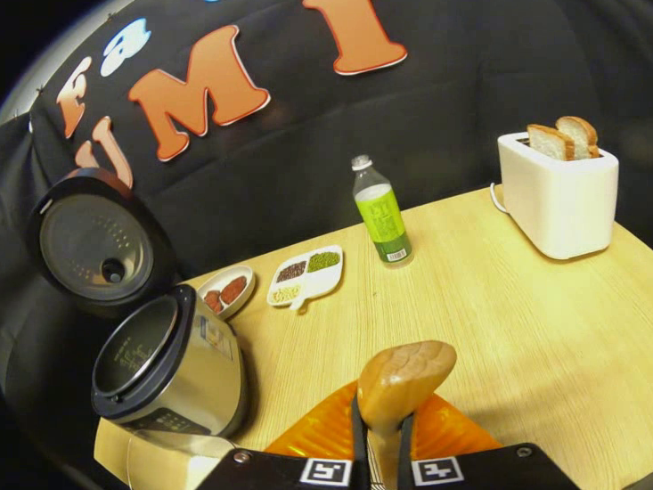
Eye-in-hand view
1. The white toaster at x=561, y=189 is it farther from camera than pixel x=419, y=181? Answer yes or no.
No
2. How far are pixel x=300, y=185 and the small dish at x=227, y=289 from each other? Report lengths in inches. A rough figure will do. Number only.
13
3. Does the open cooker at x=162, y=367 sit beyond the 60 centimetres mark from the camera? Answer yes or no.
No
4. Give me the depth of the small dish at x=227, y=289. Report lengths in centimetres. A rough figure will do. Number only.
65
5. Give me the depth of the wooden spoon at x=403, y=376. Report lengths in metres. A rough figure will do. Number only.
0.09
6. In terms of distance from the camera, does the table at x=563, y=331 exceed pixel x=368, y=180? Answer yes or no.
No
